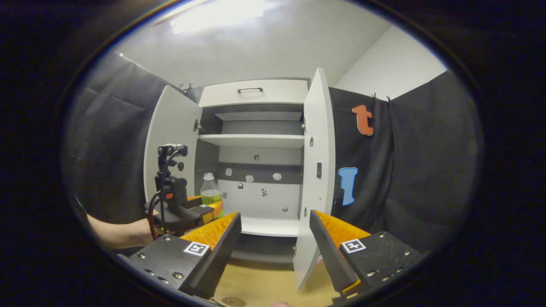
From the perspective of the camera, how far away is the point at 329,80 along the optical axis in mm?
1909

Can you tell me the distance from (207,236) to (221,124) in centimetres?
76.6

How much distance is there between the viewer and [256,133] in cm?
75.7

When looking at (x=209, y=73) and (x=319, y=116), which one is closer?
(x=319, y=116)

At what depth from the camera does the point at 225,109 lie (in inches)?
22.26

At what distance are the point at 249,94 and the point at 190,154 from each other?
36.9cm

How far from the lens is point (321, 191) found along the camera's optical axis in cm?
25.2

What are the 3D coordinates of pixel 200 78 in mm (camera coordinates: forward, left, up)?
(1780, 1304, 1585)

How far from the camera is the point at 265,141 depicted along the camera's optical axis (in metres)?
0.58

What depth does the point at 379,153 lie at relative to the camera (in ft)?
2.65

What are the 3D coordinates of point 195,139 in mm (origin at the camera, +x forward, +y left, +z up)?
(499, 328, 82)

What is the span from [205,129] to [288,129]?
44.2cm

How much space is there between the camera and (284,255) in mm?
516

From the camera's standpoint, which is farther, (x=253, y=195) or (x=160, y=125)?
(x=253, y=195)

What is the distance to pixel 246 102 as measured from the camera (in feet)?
1.70

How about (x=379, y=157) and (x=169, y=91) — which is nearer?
(x=169, y=91)

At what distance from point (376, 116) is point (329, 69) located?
146.3 centimetres
